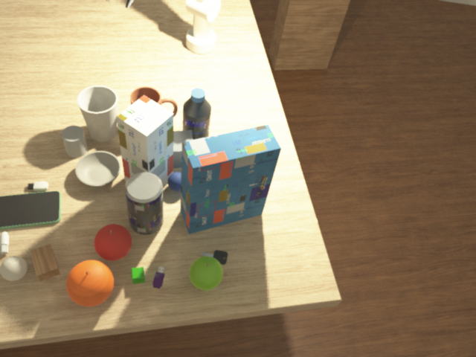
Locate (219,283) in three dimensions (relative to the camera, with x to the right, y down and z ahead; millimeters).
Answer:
(-34, 188, 835)

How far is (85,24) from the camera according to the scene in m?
1.257

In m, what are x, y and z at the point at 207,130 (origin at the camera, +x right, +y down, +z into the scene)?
(-0.066, -0.105, 1.023)

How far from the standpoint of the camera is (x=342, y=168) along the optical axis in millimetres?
2201

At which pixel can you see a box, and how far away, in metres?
[146, 139], 0.806 metres

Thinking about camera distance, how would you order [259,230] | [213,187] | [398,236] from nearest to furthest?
[213,187] → [259,230] → [398,236]

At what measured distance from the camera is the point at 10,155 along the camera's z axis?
3.206 feet

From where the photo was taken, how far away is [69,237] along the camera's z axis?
2.895 feet

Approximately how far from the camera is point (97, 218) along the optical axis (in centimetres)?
91.4

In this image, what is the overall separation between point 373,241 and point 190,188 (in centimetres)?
137.5

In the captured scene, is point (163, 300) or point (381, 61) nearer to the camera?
point (163, 300)

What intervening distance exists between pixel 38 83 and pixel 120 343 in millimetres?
947

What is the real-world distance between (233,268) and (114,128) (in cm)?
40.3

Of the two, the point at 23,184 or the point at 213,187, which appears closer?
the point at 213,187

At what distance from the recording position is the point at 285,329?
5.618 ft

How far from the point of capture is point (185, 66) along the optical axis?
1.203 m

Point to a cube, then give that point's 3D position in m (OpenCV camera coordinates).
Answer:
[137, 275], at (-0.178, 0.172, 0.830)

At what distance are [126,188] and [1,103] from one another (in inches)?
18.04

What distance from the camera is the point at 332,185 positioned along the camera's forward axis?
2.134 metres
